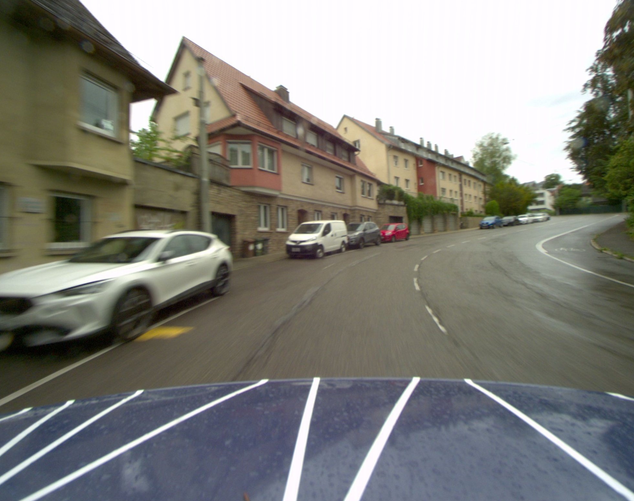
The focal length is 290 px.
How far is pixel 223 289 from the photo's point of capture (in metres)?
6.83

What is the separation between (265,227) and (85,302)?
13.5 metres

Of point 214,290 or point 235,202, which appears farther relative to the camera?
point 235,202

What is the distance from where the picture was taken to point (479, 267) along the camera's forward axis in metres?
11.0

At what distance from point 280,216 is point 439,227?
24.1 meters

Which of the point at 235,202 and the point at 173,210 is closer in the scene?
the point at 173,210

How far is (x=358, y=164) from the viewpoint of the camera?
89.0 ft

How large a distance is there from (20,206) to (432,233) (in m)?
32.6

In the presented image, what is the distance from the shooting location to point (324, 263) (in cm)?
1329

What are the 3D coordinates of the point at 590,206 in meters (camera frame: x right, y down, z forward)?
(65.68, -10.71, 70.09)

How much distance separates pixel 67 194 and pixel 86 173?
688 mm

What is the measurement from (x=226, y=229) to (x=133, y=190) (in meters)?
5.30

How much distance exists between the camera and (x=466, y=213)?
48.5 meters

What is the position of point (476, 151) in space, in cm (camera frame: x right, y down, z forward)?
(3942, -2460, 7142)

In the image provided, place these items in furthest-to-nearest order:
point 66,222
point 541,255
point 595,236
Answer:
point 595,236, point 541,255, point 66,222

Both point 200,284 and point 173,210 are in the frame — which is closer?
point 200,284

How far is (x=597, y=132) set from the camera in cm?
2826

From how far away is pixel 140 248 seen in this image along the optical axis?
5.08 meters

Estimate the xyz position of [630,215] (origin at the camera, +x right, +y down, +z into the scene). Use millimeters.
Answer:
(17087, -1947, 15928)

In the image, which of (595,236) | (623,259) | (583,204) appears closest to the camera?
(623,259)

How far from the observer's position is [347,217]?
81.0 feet

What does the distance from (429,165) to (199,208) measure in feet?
120

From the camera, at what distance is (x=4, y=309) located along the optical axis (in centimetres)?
334
